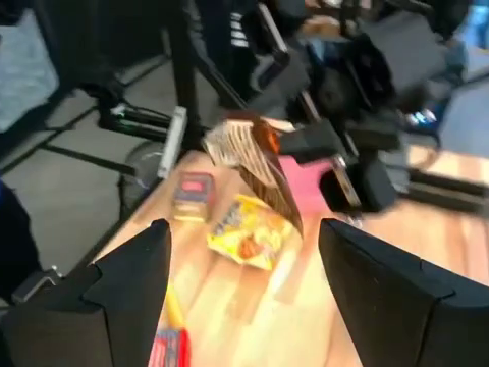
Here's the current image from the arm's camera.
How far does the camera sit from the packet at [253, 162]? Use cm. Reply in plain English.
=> In camera coordinates, the packet at [253, 162] has a depth of 19.3 centimetres.
